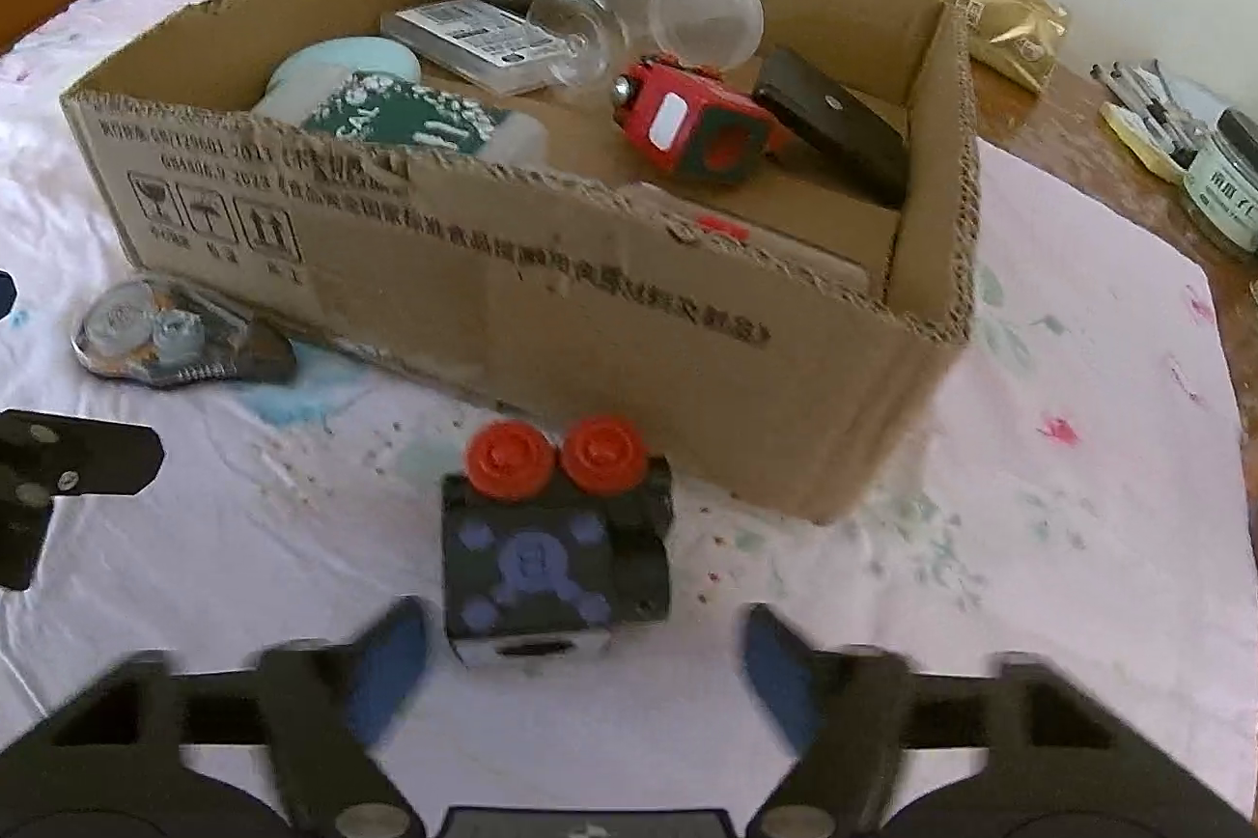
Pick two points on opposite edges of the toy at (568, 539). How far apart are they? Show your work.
True size: about 4.8 cm
Edge pixels: (443, 544), (664, 536)
Apparent size = sqrt((664 - 443)^2 + (544 - 536)^2) = 221 px
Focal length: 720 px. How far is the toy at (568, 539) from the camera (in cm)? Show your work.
Depth = focal length * true size / apparent size = 720 * 4.8 / 221 = 15.6 cm
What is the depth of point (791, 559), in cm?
17.9
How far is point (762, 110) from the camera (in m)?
0.209
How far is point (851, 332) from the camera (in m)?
0.124
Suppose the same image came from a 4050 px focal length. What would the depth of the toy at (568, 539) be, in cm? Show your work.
Depth = focal length * true size / apparent size = 4050 * 4.8 / 221 = 88.0 cm
